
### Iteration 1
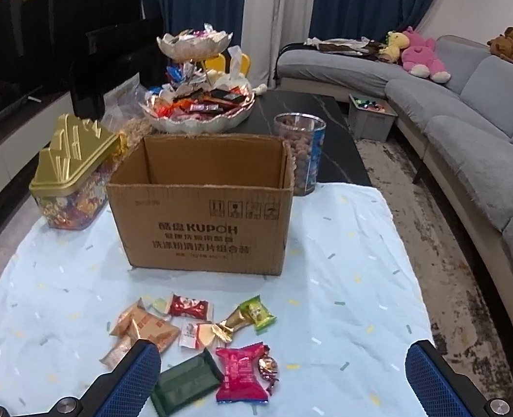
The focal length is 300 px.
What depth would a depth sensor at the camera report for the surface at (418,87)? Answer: 1599 mm
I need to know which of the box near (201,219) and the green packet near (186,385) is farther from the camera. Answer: the box

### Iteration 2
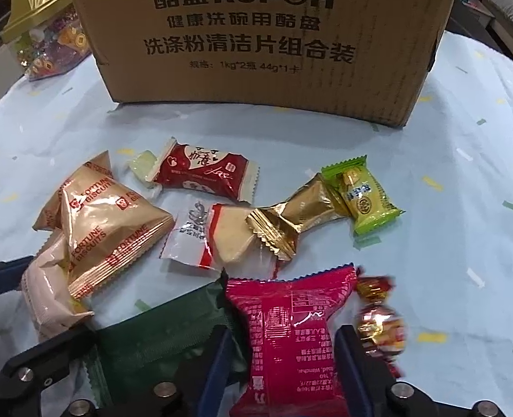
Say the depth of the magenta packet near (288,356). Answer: 99 mm
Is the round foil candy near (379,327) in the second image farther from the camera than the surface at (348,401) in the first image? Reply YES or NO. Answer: NO
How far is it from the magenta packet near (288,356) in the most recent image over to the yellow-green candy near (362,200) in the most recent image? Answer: 91 mm

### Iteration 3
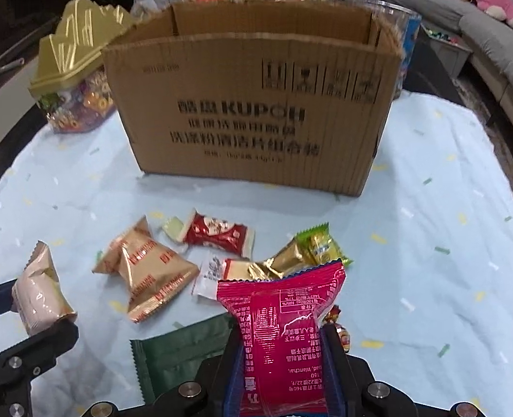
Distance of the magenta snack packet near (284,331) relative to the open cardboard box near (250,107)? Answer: 174 mm
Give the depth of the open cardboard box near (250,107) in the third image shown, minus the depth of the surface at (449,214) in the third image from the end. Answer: -1006 mm
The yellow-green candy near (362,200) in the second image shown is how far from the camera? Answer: 153 mm
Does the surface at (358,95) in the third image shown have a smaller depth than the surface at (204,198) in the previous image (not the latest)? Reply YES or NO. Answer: NO
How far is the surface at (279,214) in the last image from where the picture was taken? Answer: 274 mm
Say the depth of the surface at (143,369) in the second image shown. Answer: 119 mm
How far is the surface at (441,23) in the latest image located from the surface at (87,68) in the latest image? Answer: 1921 mm
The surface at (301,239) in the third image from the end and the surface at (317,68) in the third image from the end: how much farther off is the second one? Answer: 1365 mm
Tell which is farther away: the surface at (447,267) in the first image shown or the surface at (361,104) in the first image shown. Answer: the surface at (361,104) in the first image shown
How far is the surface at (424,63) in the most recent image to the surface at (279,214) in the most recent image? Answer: 527 mm
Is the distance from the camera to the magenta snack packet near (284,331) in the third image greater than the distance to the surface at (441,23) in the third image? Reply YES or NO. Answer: NO
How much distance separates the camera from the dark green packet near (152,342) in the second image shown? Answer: 126 mm
